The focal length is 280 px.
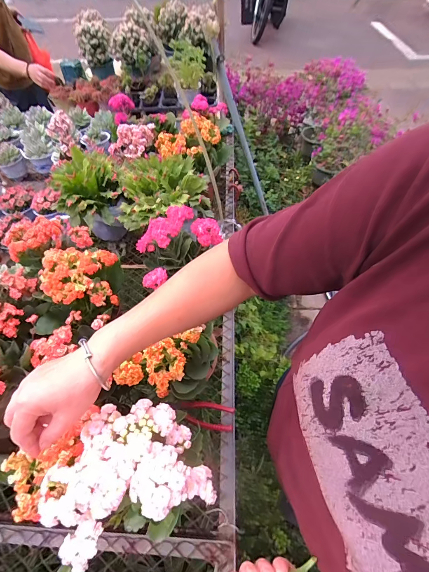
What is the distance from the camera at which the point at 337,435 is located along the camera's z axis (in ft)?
0.756

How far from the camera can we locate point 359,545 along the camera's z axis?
0.689 feet

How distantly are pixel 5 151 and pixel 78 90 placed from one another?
0.533 meters

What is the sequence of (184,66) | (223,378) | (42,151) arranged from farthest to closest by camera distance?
(184,66), (42,151), (223,378)

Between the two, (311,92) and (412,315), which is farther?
(311,92)

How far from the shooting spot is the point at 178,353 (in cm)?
43.7

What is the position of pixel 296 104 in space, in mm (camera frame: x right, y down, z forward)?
(533, -1182, 1861)

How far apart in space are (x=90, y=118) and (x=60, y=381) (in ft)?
4.123

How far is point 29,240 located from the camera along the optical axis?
1.973 ft

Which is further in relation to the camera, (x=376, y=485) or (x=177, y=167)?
(x=177, y=167)

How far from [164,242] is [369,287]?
17.06 inches

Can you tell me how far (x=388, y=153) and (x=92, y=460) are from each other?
0.423 meters

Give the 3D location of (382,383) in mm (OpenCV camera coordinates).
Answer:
(122, 71, 205)

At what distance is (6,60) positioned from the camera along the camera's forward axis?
1315 mm

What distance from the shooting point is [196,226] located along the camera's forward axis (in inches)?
23.48

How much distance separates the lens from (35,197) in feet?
2.916

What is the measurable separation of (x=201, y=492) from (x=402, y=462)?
25.7cm

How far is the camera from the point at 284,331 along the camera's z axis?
1.303 metres

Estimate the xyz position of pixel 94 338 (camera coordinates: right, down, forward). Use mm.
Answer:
(-145, 64, 336)

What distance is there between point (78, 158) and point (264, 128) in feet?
5.461

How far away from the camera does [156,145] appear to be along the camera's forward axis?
33.27 inches

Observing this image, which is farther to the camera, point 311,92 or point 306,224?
point 311,92

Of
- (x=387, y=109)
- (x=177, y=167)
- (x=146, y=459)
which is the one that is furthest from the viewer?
(x=387, y=109)
